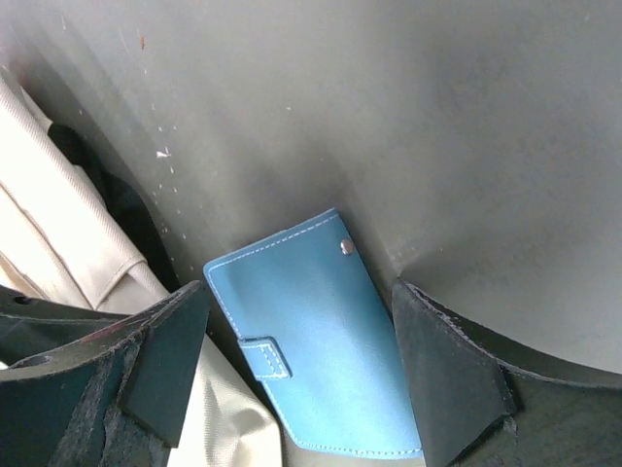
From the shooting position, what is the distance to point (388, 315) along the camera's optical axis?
0.512 ft

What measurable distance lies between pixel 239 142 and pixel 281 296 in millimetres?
74

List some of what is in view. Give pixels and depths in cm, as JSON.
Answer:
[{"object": "blue wallet", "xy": [321, 370], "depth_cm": 16.0}]

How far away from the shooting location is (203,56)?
17.2 centimetres

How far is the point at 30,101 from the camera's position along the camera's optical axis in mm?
254

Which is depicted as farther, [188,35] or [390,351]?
[188,35]

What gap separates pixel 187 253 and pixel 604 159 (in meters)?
0.208

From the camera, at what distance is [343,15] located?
0.128 m

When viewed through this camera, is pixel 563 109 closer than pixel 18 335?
Yes

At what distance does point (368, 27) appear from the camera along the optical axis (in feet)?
0.410

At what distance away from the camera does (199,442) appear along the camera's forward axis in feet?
0.643

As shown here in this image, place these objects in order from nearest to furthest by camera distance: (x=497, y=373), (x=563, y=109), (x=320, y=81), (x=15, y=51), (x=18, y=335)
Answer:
(x=497, y=373) → (x=563, y=109) → (x=320, y=81) → (x=18, y=335) → (x=15, y=51)

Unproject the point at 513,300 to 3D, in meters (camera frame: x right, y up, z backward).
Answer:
(0.069, -0.021, -0.128)

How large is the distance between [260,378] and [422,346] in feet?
0.323

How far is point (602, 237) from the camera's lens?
0.107m

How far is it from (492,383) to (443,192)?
72mm

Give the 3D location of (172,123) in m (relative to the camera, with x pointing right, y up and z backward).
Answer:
(-0.073, 0.060, -0.200)

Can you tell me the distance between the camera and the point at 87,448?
0.220 ft
